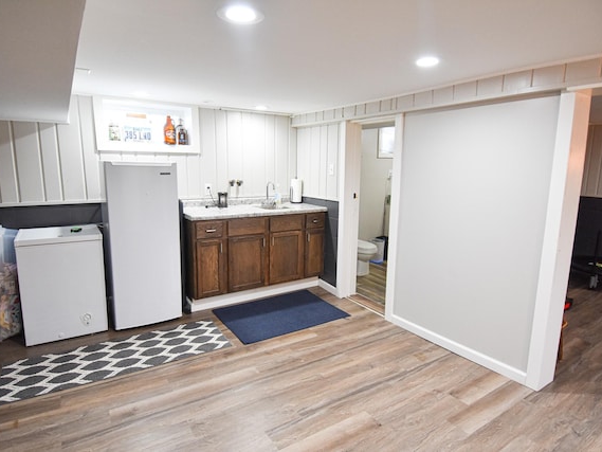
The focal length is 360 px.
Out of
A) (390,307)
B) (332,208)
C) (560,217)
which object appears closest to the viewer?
(560,217)

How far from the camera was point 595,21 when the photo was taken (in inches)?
59.3

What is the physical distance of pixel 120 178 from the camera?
2.85 metres

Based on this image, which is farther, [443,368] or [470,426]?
[443,368]

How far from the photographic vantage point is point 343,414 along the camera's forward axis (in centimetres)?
213

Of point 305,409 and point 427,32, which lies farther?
point 305,409

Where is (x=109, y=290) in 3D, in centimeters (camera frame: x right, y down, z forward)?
(-176, 59, 327)

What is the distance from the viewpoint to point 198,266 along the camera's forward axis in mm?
3428

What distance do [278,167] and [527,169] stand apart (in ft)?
8.96

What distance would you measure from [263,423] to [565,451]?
5.18ft

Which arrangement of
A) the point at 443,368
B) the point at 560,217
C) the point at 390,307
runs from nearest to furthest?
1. the point at 560,217
2. the point at 443,368
3. the point at 390,307

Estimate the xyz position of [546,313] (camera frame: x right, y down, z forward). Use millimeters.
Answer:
(1542, 553, 2319)

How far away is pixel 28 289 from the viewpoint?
2.68m

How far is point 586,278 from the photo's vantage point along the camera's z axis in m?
4.79

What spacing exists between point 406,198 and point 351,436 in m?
1.92

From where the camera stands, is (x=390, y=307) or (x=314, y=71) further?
(x=390, y=307)

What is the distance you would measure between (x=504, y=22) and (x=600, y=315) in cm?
347

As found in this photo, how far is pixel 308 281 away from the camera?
14.0 ft

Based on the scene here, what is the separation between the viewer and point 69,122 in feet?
10.5

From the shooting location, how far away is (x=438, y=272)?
2.96 m

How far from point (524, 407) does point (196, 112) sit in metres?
3.68

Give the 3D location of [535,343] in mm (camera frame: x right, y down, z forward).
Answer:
(1517, 760, 2383)

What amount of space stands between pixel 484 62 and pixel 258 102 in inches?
80.3
